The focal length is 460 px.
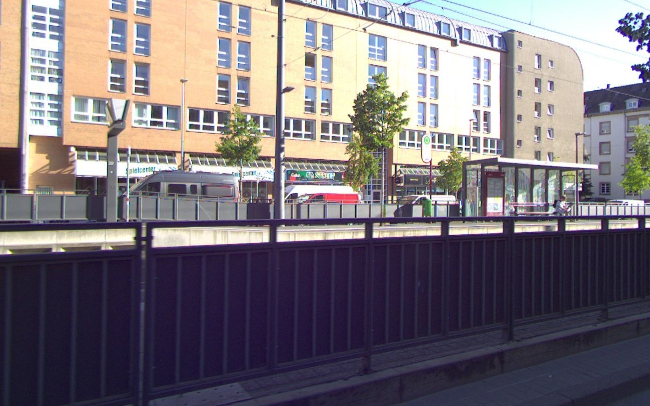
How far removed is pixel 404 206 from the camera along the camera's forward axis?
64.9ft

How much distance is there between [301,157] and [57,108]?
2282 cm

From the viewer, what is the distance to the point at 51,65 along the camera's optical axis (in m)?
29.4

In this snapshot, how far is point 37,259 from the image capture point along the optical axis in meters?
8.92

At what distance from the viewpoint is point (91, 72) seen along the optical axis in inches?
1201

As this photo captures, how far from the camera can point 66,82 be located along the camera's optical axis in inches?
1170

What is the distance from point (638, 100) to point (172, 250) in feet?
274

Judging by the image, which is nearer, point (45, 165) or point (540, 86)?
point (45, 165)

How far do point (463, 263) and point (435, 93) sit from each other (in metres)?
45.9

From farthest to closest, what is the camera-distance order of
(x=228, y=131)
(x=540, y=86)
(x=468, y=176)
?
(x=540, y=86) → (x=228, y=131) → (x=468, y=176)

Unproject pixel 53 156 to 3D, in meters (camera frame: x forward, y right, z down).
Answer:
(30.06, -18.32, -3.02)

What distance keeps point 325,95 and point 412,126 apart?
373 inches

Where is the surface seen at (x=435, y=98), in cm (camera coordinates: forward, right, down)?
(4688, 1118, -1020)

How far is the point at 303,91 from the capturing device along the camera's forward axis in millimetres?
41352

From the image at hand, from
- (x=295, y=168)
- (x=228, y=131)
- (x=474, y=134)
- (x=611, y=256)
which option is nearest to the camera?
(x=611, y=256)

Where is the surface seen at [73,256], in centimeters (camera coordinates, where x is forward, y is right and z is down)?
(950, -532, 109)

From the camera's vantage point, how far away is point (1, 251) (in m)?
9.41

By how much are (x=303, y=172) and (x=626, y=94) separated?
214 ft

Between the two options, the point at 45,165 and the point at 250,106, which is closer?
the point at 45,165

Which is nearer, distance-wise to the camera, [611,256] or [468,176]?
[611,256]

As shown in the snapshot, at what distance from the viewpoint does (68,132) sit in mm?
29850

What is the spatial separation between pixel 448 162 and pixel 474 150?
12.6 meters

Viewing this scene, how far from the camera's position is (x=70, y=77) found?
1174 inches
